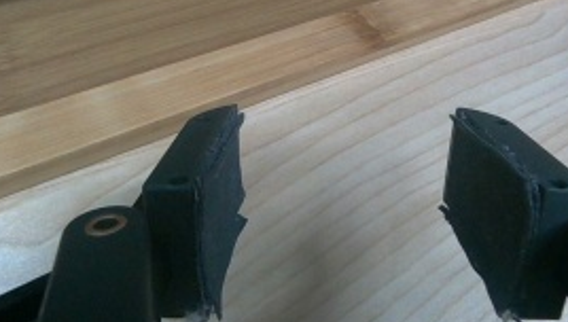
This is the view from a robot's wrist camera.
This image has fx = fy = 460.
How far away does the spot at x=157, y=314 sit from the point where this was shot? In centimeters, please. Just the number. 6.3
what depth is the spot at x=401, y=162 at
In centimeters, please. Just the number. 15.2
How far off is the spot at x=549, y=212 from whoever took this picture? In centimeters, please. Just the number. 7.1
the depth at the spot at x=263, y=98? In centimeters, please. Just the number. 15.9
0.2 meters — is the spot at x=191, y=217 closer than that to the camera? yes
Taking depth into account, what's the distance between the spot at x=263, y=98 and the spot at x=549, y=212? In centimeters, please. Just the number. 10.5
